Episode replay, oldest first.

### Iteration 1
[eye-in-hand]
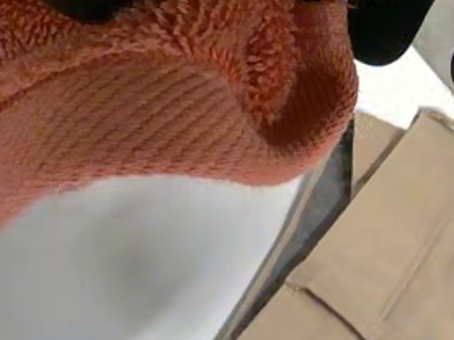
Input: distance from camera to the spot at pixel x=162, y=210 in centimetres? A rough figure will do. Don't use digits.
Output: Thirty-one centimetres.
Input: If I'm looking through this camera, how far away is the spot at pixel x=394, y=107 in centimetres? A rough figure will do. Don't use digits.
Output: Fifty-three centimetres.
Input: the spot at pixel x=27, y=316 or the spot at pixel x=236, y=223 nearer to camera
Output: The spot at pixel x=27, y=316.

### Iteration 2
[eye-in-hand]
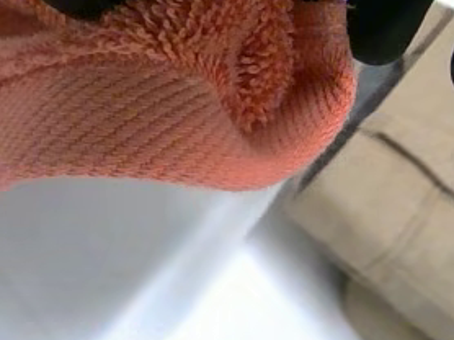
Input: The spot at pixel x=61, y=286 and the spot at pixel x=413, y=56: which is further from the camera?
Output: The spot at pixel x=413, y=56.
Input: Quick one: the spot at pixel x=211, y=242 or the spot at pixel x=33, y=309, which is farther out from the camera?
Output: The spot at pixel x=211, y=242.
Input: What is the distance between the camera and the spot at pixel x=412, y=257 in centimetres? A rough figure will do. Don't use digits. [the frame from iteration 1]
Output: Twenty-six centimetres.
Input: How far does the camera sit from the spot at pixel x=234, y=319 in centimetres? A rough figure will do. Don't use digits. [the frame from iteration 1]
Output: Thirty-one centimetres.

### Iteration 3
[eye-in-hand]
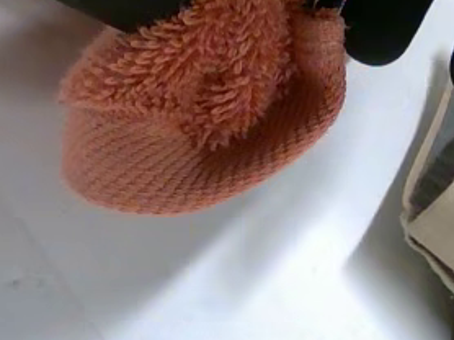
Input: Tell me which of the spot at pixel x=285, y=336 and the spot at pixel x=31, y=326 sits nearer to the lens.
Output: The spot at pixel x=31, y=326.
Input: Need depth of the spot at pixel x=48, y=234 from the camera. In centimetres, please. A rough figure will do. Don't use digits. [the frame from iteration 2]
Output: Twenty-two centimetres.
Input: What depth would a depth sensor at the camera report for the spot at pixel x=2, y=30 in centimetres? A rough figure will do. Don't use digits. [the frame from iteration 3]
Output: Eighteen centimetres.
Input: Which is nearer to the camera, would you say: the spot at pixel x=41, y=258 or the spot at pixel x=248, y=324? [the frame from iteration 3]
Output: The spot at pixel x=41, y=258.
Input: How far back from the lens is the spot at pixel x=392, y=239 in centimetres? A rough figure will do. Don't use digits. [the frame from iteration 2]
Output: Twenty-two centimetres.
